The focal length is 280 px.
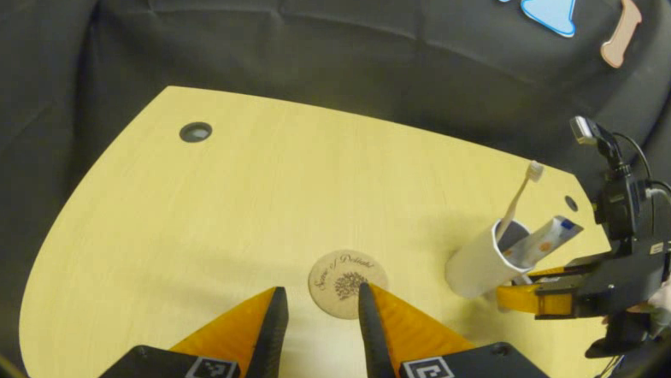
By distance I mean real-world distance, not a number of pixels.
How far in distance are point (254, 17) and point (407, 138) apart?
470 millimetres

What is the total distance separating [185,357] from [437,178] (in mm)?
471

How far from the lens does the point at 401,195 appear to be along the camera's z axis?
414 millimetres

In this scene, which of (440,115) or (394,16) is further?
(440,115)

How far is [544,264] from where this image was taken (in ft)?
1.24

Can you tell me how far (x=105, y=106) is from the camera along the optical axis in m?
0.67

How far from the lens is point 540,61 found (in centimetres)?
46.0

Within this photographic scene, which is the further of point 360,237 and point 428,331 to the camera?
point 360,237

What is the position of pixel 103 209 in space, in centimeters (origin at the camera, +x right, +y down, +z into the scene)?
(-31.3, 3.8, 26.6)

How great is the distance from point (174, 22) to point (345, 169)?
2.031ft

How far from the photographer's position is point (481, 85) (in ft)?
1.81

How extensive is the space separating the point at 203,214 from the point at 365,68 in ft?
1.62

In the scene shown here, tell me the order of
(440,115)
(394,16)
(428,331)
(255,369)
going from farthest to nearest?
(440,115), (394,16), (428,331), (255,369)

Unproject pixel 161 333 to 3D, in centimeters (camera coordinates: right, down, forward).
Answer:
(-17.3, 17.0, 19.5)

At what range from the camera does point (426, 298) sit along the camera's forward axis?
0.973 feet

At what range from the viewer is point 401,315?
0.373 ft

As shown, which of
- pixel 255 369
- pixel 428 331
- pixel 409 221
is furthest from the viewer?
pixel 409 221

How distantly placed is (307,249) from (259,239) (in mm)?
58

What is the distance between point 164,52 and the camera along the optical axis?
1.770ft

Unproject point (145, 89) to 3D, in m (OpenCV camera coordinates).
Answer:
(-0.580, -0.336, 0.625)

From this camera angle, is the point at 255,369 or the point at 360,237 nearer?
the point at 255,369

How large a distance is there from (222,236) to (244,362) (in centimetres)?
24.4

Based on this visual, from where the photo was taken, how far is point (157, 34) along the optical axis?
1.628ft
